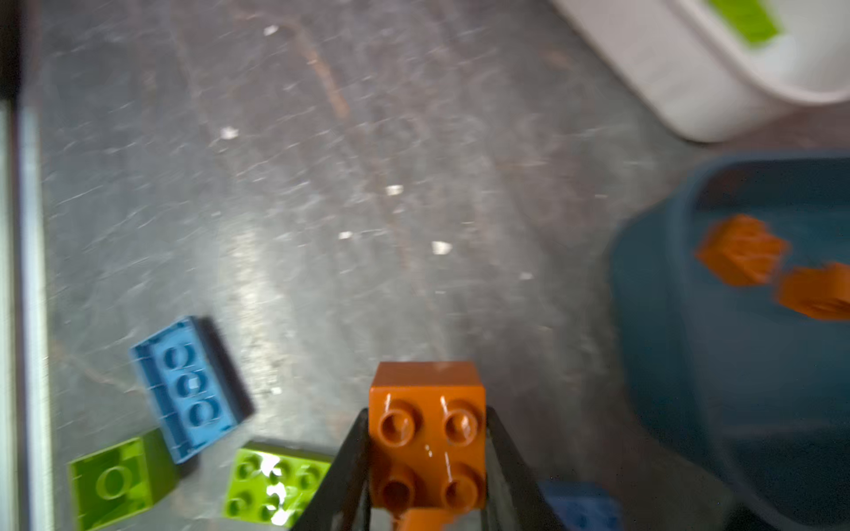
At what distance from the camera does the orange brick at (426, 399) appear (mm)? Just the number.
77
Can u tell how long the blue lego at (193, 402) is
In mm, please. Just the number.
65
